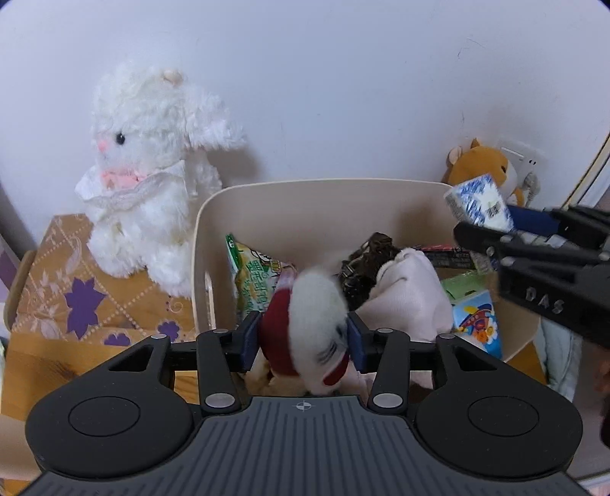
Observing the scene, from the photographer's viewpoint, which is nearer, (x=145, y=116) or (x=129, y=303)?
(x=145, y=116)

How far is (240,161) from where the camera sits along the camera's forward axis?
0.33 metres

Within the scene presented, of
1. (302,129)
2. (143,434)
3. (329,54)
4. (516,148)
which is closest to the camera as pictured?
(143,434)

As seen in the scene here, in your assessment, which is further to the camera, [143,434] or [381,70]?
[381,70]

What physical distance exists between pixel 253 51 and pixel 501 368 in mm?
301

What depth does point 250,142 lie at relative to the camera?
1.030 feet

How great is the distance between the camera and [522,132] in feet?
1.08

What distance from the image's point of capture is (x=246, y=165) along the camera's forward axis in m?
0.34

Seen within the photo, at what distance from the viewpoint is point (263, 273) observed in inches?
9.72

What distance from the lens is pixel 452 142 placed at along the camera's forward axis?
34.4 cm

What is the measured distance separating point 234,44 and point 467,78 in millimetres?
275

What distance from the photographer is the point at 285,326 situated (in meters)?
0.12

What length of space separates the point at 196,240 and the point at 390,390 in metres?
0.17

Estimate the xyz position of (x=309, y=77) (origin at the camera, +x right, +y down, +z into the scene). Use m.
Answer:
(0.006, -0.179, 0.258)

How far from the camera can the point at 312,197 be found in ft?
0.87

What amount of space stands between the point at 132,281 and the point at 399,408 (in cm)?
32.0

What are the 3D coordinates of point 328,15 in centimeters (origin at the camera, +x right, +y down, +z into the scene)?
(2.4, -22.4, 20.4)

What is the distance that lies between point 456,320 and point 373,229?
0.517ft

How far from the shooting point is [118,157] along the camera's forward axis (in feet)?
0.61

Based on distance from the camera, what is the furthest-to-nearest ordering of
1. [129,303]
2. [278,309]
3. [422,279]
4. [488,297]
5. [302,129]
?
[302,129] > [129,303] > [488,297] > [422,279] > [278,309]

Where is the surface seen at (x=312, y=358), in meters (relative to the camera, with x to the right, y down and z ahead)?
(0.004, 0.049, 0.121)

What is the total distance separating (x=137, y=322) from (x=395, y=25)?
1.357 feet

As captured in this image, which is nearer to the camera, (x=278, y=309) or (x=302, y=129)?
(x=278, y=309)
